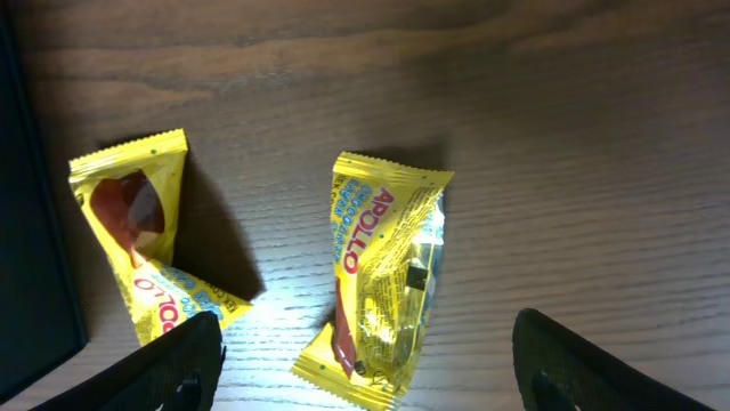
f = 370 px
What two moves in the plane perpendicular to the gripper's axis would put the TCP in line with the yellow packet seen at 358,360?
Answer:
0.1 cm to the left, then 5.0 cm down.
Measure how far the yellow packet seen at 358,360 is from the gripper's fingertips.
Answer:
Approximately 6.3 cm.
